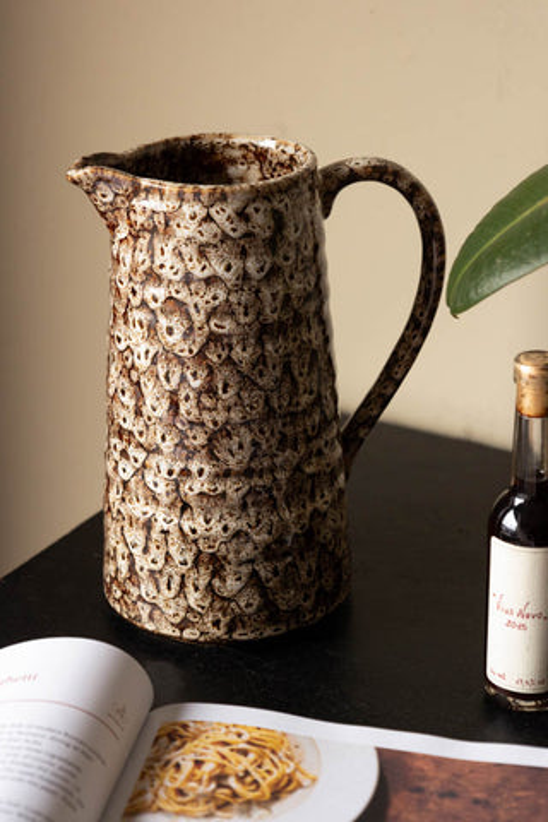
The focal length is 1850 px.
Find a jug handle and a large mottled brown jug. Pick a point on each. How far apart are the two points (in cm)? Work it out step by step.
Jug handle: at (422, 295), depth: about 107.0 cm
Large mottled brown jug: at (233, 381), depth: about 99.3 cm
Offset in the image plane: about 11.8 cm
Depth offset = 107.0 - 99.3 = 7.7 cm
Total distance = sqrt(offset in the image plane^2 + depth offset^2) = sqrt(11.8^2 + 7.7^2) = 14.1 cm
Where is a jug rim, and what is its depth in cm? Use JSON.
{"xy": [197, 142], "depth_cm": 107.8}
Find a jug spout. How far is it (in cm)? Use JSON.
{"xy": [105, 185], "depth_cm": 99.4}
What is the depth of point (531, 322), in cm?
124.6
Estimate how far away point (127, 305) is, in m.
1.007
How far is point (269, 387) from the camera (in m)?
1.000
